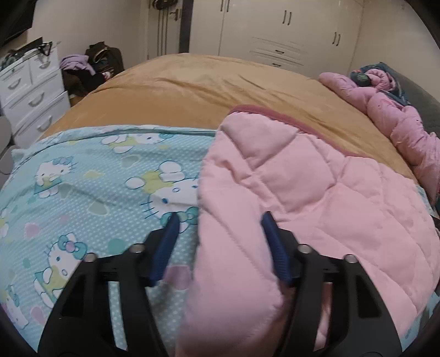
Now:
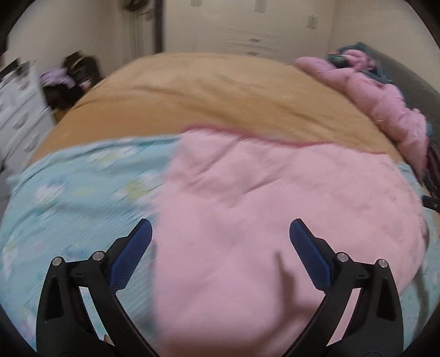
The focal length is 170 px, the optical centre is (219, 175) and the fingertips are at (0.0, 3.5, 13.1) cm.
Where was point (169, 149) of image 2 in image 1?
[196, 141]
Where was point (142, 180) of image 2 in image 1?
[163, 170]
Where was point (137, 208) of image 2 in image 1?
[156, 199]
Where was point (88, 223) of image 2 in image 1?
[94, 208]
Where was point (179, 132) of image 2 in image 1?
[208, 126]
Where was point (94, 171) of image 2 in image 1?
[108, 154]
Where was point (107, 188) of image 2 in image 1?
[121, 173]
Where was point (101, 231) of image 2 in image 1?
[111, 219]
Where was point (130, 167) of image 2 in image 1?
[150, 154]
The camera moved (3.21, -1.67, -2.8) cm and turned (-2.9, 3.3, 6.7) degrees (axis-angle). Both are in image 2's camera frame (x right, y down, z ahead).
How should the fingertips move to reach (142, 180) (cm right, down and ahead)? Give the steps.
In image 1: (163, 170)
Lens distortion: small
Without the rotation = (163, 170) rotated by (2.9, -3.3, -6.7) degrees = (151, 168)
Disparity in y = 168 - 180 = -12 px
Pixels from centre = 168 - 175 = -7 px
Depth = (focal length × move down - pixels from centre × move ahead) / disparity = (170 × (-1.67) - (-7) × (-2.8)) / (-12) = (-283.9 - 19.6) / (-12) = -303.5 / (-12) = 25.3 cm
Right of the camera ≈ -12.5 cm
Down from the camera ≈ 0.8 cm
From the fingertips = (right, down, depth) - fingertips = (-12.5, 0.8, 25.3) - (0.0, 3.5, 13.1) = (-12.5, -2.7, 12.2) cm
If I closed now, would that point be between the fingertips? no
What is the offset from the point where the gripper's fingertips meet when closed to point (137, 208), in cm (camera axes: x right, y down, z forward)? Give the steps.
In image 1: (156, 199)
Lens distortion: too large to triangulate
Depth ≈ 22.4 cm
Right of the camera ≈ -11.9 cm
Down from the camera ≈ 4.8 cm
From the fingertips = (right, down, depth) - fingertips = (-11.9, 4.8, 22.4) - (0.0, 3.5, 13.1) = (-11.9, 1.3, 9.3) cm
If I closed now, would that point be between the fingertips? no
